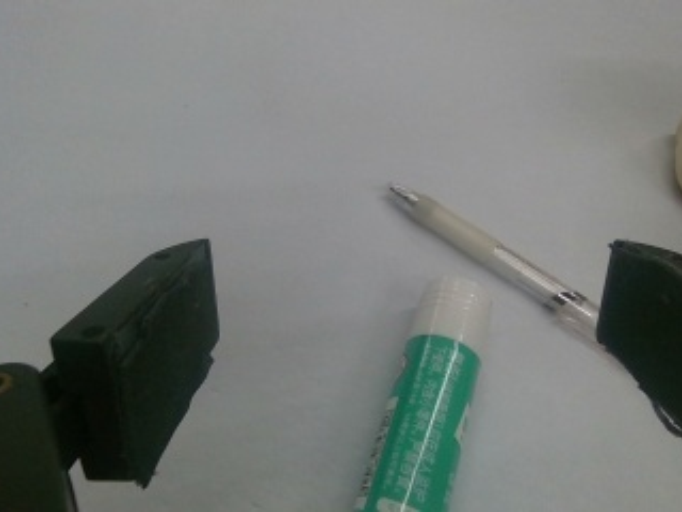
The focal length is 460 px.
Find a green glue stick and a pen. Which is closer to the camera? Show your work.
Green glue stick: pixel (408, 478), depth ≈ 12.1 cm
Pen: pixel (574, 310), depth ≈ 18.7 cm
Comparison: 12.1 < 18.7
Closer to the camera: green glue stick
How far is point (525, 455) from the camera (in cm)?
15.6
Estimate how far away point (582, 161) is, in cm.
25.6
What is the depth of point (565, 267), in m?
0.209
